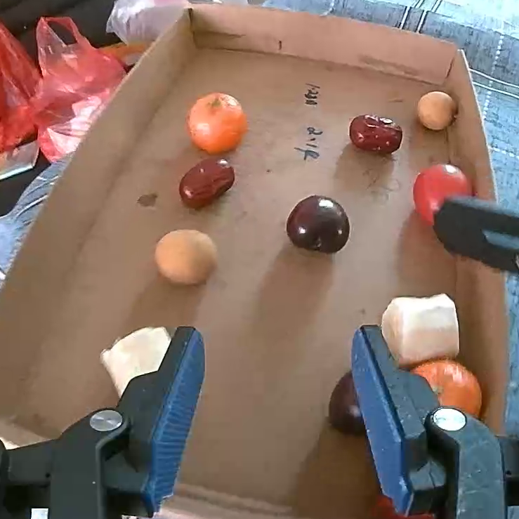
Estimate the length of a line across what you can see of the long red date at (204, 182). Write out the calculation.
True size ≈ 3.1 cm
Opposite edges: (181, 199), (230, 163)
Size in pixels = √((230 − 181)² + (199 − 163)²) = 61 px
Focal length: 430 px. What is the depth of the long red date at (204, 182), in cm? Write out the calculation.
Depth = focal length × true size ÷ size in pixels = 430 × 3.1 ÷ 61 = 21.9 cm
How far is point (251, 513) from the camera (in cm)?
13.6
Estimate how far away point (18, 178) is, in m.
0.737
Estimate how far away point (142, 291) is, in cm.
19.6
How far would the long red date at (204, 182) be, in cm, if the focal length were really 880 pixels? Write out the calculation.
Depth = focal length × true size ÷ size in pixels = 880 × 3.1 ÷ 61 = 44.7 cm
